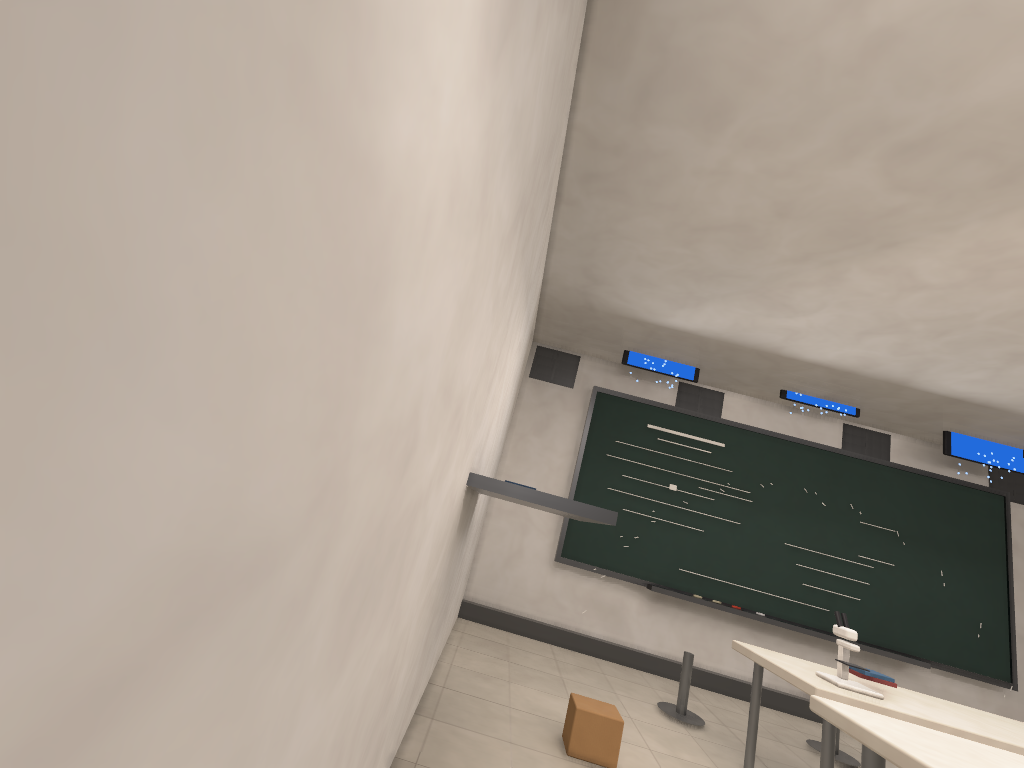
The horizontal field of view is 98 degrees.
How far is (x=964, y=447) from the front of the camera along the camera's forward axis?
15.933ft

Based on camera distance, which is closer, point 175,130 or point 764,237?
point 175,130

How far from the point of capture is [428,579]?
5.238 feet

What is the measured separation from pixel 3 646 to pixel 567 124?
2.791 m

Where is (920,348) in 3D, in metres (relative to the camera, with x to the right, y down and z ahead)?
(3.276, -0.285, 3.585)

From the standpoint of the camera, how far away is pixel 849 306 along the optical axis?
3317mm

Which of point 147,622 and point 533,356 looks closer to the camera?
point 147,622

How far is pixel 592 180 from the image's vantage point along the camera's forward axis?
110.36 inches

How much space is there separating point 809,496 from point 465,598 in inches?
156.73

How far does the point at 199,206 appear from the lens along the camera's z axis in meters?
0.244

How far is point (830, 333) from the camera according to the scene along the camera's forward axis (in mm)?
3717

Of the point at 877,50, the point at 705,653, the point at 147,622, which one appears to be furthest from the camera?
the point at 705,653

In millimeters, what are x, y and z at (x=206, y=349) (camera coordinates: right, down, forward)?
(-189, -21, 276)

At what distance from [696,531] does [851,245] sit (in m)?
3.269

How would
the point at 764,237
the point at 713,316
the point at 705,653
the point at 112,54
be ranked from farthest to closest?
the point at 705,653 > the point at 713,316 > the point at 764,237 > the point at 112,54

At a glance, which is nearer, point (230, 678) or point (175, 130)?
point (175, 130)

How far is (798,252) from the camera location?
2927 mm

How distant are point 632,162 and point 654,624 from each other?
4.485m

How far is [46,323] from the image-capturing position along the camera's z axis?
18.5 cm

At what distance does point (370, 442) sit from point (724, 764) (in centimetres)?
363.3

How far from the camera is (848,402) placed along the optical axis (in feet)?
16.039

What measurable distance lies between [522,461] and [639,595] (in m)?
1.905

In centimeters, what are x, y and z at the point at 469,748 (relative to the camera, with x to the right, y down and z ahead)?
(-21.4, 183.2, 224.6)
